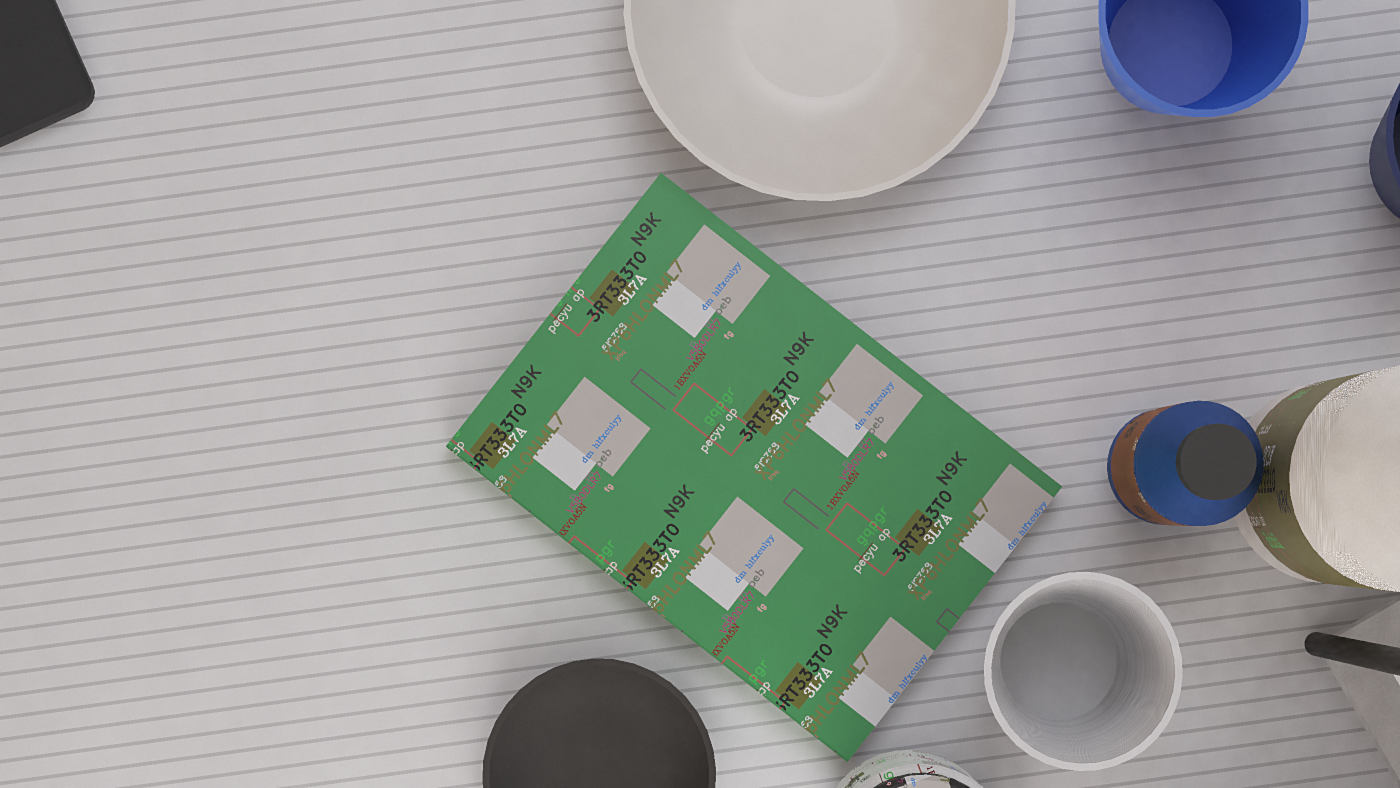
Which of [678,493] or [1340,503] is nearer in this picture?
[1340,503]

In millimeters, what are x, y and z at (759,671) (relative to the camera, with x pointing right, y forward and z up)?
(26, 1465, -120)

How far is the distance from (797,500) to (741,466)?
2.8cm

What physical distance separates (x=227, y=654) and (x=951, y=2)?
42.5 centimetres

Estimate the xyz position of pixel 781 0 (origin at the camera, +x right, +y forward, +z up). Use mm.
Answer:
(36, 1487, 172)

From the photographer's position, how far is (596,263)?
147.1 centimetres

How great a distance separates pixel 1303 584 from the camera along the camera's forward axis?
4.865 ft

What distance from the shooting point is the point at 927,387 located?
1.469m

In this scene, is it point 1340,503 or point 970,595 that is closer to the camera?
point 1340,503

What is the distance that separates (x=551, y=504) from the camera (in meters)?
1.467

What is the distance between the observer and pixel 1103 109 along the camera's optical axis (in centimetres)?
149.0

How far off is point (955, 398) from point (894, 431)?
3.6cm

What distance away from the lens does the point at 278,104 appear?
149.0 centimetres

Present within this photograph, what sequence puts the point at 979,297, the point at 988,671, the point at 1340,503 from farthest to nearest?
the point at 979,297
the point at 988,671
the point at 1340,503

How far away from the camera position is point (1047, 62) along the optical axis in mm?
1491

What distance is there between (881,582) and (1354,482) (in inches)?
11.15

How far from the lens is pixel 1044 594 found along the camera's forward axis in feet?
4.667

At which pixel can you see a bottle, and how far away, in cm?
[1186,464], 133.3 cm
